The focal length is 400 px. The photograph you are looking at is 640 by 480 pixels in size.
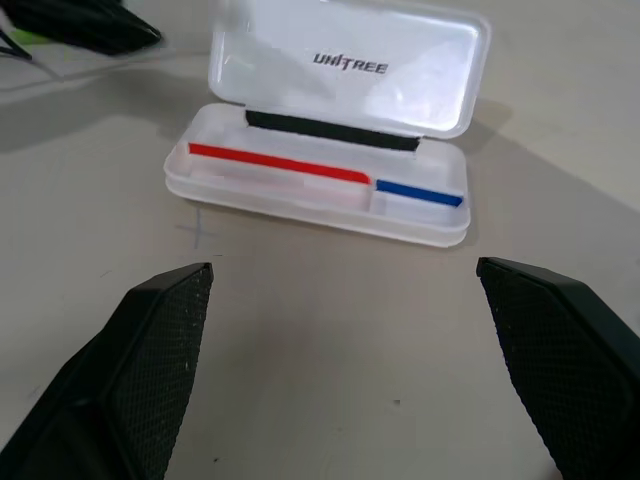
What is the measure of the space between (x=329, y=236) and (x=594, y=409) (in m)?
0.176

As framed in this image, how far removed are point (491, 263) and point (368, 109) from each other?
0.577ft

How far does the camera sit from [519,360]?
0.271ft

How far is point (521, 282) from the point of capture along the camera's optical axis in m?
0.083

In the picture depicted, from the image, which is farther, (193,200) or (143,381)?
(193,200)

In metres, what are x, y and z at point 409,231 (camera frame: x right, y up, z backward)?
(0.053, 0.005, -0.220)

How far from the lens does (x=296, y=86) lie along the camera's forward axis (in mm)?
248

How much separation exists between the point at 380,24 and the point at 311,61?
46 millimetres

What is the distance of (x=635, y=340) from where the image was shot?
0.063m

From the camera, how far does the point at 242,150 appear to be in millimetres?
247

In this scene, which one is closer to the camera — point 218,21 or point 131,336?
point 131,336

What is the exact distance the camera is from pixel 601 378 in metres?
0.060

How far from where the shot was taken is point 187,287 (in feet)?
0.282

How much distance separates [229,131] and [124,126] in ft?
0.265

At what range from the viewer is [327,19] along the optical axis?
0.237 meters

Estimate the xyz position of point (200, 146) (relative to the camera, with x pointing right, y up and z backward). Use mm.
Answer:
(-71, 58, -243)

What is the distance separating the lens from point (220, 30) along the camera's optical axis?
0.797ft

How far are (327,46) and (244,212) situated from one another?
4.49 inches

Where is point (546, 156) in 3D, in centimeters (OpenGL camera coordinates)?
(17.8, 6.4, -30.0)

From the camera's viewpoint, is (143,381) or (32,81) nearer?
(143,381)

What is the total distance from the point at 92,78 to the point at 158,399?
316 millimetres
